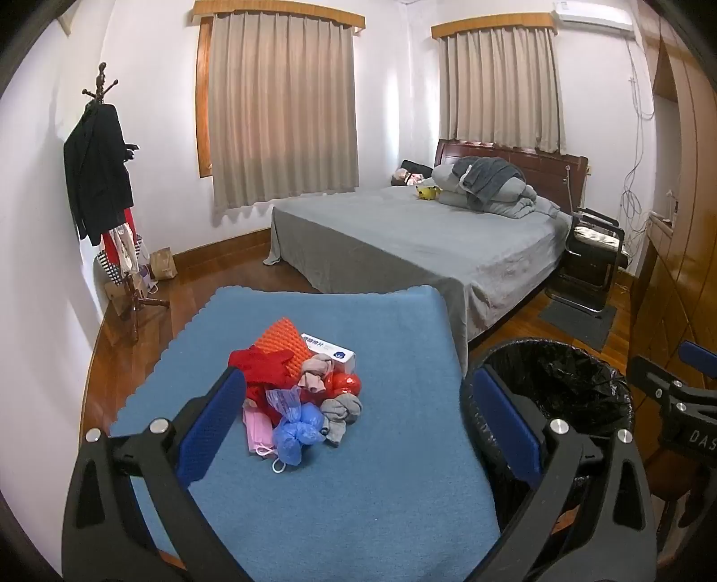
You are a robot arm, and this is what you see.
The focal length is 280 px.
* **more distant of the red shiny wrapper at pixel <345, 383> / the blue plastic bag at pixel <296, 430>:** The red shiny wrapper.
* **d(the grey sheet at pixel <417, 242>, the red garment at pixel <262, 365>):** 929 millimeters.
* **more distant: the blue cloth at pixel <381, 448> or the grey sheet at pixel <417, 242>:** The grey sheet.
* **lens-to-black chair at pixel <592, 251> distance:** 1280 millimeters.
